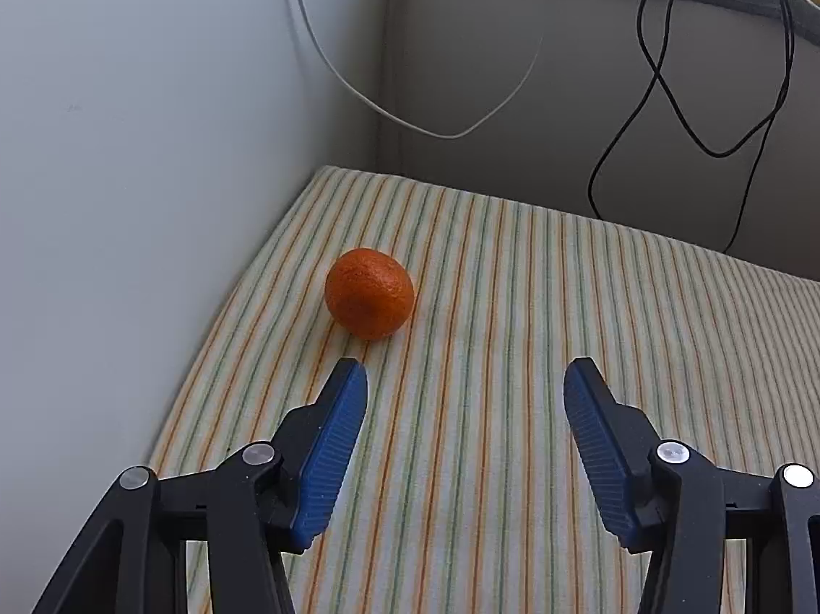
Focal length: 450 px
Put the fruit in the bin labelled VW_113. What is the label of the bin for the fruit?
VW_113
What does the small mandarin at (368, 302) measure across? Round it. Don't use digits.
four centimetres
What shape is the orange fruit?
It is round, like a ball.
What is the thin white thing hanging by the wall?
It is a white cable.
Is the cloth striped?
Yes, the cloth has stripes.
